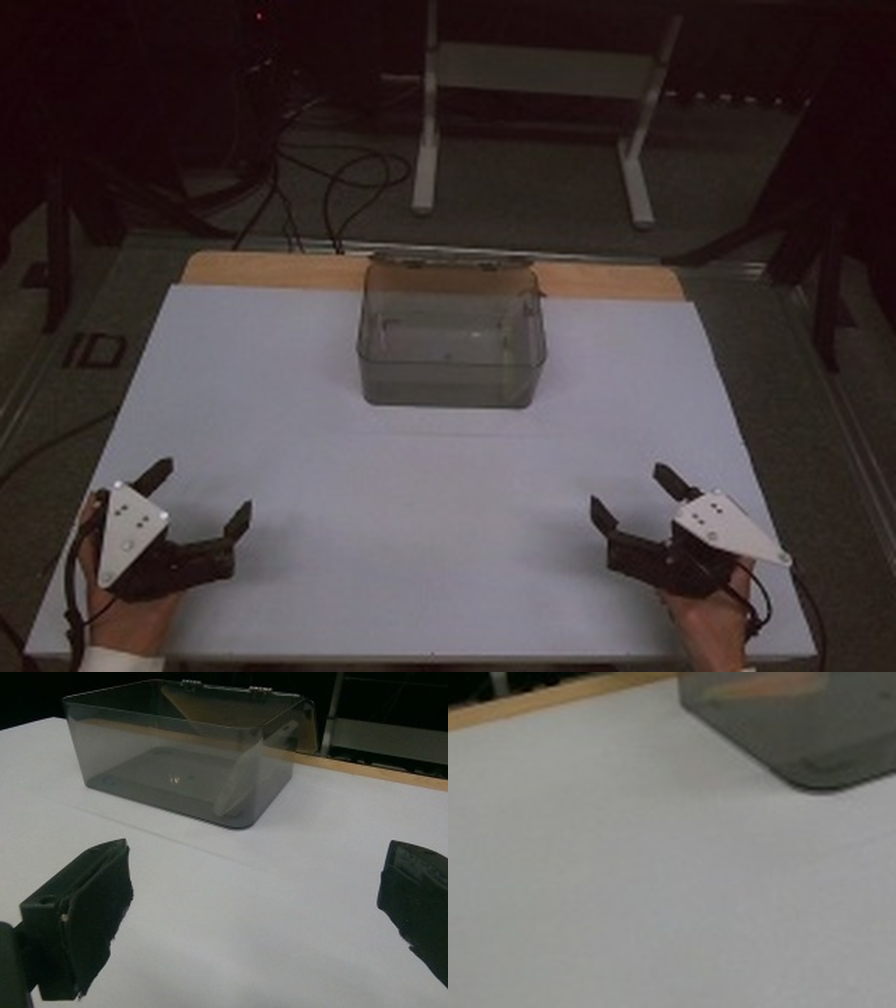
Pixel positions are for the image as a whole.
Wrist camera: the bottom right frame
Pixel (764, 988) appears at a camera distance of 0.217 m.
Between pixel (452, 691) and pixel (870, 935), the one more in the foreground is pixel (870, 935).
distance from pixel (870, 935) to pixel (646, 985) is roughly 0.084 m
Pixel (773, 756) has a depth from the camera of 0.335 m.
